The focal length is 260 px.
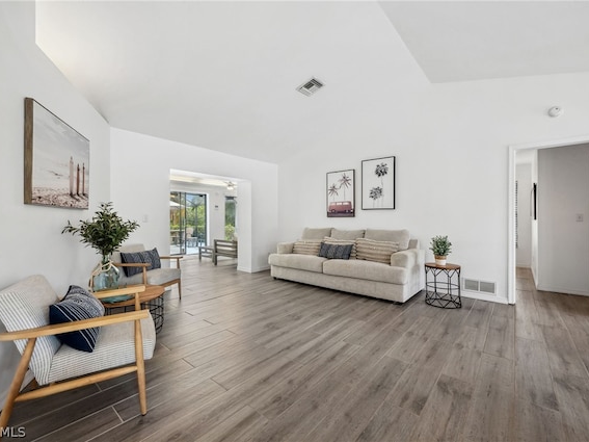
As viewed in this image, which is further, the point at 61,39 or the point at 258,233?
the point at 258,233

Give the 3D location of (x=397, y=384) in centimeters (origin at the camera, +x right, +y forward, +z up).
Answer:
(72, 189, -115)

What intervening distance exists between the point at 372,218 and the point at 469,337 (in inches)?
101

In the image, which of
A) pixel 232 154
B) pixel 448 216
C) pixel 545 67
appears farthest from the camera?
pixel 232 154

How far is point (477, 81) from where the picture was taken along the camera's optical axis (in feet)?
12.6

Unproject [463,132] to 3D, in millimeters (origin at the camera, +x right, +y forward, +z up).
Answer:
(2473, 3978, 1295)

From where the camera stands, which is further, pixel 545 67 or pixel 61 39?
pixel 545 67

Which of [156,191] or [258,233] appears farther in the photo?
[258,233]

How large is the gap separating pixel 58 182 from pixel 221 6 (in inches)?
84.1

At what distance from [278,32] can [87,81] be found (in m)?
2.12

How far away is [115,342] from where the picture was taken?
1581 millimetres

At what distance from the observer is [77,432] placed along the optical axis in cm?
140

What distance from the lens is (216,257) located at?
6.90 metres

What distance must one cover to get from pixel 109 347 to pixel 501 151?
4798mm

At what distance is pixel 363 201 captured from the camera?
197 inches

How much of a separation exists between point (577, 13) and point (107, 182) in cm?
532

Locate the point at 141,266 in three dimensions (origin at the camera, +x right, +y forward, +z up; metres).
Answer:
(-1.90, 3.21, -0.57)

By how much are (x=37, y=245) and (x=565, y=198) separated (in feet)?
20.9

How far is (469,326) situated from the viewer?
9.57 feet

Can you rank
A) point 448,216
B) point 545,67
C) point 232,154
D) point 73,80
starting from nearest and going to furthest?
point 73,80
point 545,67
point 448,216
point 232,154

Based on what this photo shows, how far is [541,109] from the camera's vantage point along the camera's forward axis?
11.4 feet

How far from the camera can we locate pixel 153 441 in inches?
53.1

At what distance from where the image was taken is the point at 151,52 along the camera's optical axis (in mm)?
2643
